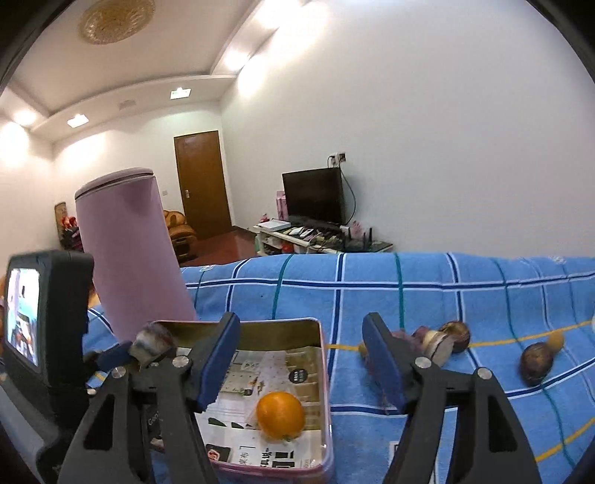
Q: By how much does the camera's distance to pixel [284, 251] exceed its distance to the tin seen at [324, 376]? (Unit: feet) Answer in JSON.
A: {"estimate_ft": 6.7}
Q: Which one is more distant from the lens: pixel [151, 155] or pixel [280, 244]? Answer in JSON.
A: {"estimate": "pixel [151, 155]"}
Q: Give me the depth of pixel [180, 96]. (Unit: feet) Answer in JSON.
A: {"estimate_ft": 9.7}
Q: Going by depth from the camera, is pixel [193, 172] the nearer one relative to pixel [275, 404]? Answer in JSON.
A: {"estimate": false}
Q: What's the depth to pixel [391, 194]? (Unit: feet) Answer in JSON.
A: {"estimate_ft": 4.7}
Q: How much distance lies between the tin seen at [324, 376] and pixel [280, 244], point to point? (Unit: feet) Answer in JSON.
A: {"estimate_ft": 6.8}
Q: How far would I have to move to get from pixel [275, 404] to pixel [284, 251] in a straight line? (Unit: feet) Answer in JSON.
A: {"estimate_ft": 6.8}
